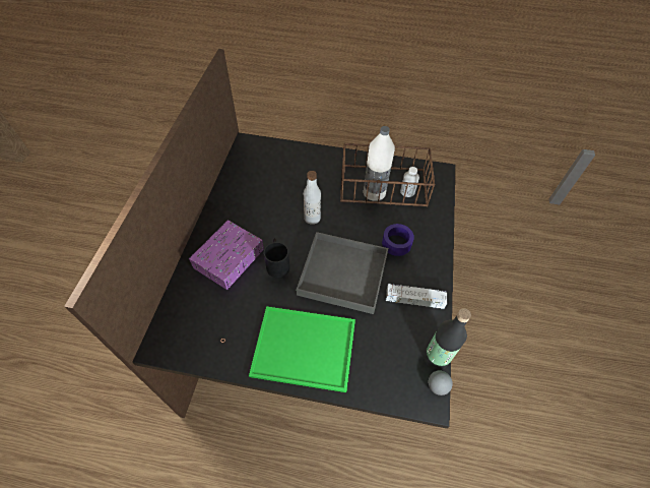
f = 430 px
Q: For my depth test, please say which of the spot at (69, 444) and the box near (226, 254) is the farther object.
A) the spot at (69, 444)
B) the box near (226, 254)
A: A)
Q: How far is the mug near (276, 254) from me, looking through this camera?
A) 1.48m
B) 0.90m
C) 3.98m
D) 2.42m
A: A)
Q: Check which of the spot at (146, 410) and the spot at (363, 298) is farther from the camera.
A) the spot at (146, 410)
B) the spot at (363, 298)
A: A)
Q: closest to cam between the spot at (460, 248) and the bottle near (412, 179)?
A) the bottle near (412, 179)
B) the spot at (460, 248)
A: A)
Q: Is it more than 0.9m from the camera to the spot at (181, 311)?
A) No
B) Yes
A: B)
